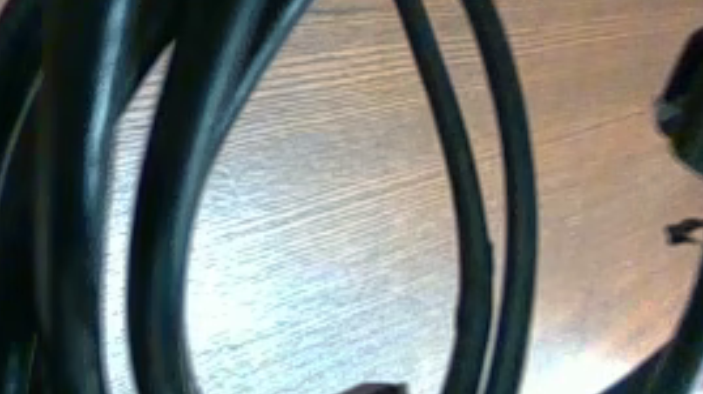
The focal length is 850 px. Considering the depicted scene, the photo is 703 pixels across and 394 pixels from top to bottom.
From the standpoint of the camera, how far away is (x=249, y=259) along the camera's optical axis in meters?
0.276

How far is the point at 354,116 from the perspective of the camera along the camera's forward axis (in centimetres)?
30.2

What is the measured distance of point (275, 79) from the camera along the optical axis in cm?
26.6

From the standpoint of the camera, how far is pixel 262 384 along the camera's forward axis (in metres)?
0.297

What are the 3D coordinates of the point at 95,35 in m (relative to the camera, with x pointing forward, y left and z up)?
(0.069, 0.021, 0.014)

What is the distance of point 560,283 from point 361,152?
8.40 inches

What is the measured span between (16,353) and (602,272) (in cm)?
47.9

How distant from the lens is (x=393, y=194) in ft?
1.095

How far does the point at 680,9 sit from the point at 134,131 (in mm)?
387

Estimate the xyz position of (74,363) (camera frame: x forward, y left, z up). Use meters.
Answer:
(0.082, 0.028, -0.017)

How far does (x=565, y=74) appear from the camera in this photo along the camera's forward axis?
423 mm

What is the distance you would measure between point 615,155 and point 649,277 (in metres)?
0.136

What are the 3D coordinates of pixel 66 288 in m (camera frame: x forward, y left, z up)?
(0.078, 0.027, -0.009)

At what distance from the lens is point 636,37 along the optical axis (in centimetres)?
47.9

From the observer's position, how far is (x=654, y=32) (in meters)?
0.496

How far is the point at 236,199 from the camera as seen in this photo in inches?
10.43
